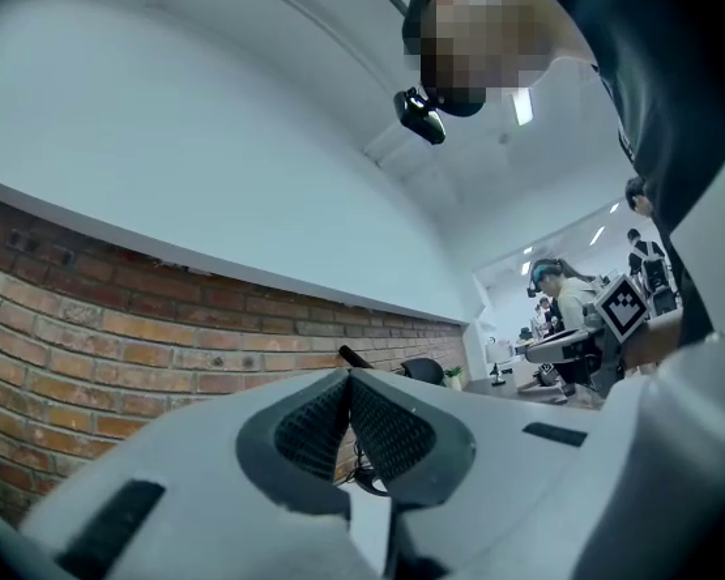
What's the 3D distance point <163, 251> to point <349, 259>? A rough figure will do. about 63 cm
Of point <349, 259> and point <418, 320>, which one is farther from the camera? point <418, 320>
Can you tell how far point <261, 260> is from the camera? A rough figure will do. about 48 cm
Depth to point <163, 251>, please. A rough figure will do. about 32 cm
